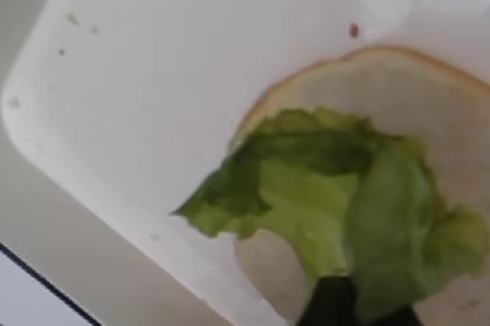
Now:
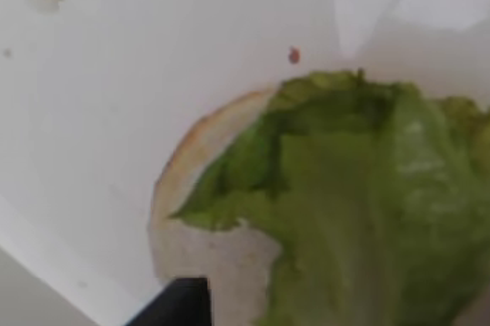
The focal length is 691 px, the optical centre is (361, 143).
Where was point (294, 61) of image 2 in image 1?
[354, 36]
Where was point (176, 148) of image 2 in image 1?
[245, 112]
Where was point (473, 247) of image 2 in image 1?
moved
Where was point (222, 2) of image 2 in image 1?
out of view
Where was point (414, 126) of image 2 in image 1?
moved
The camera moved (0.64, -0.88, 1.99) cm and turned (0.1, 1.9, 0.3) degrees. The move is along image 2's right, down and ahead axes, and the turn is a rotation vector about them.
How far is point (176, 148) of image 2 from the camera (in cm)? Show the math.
Match in image 1: (245, 112)
Lens distortion: small
Corrected for the turn = (245, 112) rotated by (-0.1, -1.9, -0.3) degrees = (221, 114)
Shift in x = 221 - 176 = 45 px
Pixels from centre = 221 - 361 = -140 px
Depth = (focal length × move right - pixels from centre × move ahead) / shift = (691 × 0.64 - (-140) × 1.99) / 45 = (442.24 - (-278.6)) / 45 = 720.84 / 45 = 16.0 cm
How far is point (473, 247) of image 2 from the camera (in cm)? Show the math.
Match in image 1: it moved, so can't triangulate
Depth by eye ≈ 12.2 cm
